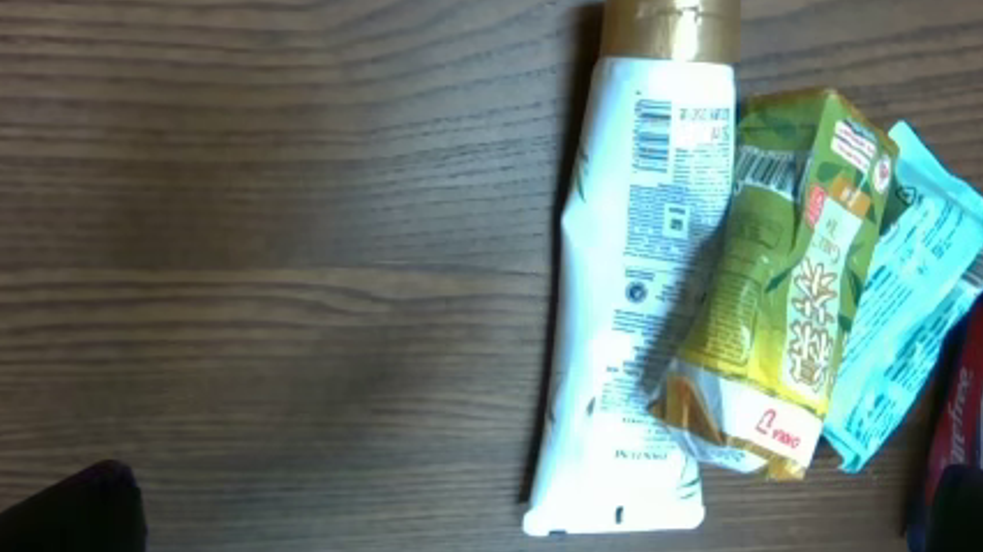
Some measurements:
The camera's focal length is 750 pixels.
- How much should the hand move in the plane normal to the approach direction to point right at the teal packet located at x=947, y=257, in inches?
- The gripper should go 6.6 in to the right and 2.5 in down.
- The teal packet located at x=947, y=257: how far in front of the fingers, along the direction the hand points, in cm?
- Approximately 19.0 cm.
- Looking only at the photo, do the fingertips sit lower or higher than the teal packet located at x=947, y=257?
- In the photo, the fingertips appear lower than the teal packet located at x=947, y=257.
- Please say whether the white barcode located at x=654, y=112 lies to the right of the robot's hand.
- Yes.
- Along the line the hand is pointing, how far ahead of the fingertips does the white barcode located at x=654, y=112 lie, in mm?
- Roughly 180 mm ahead of the tips.
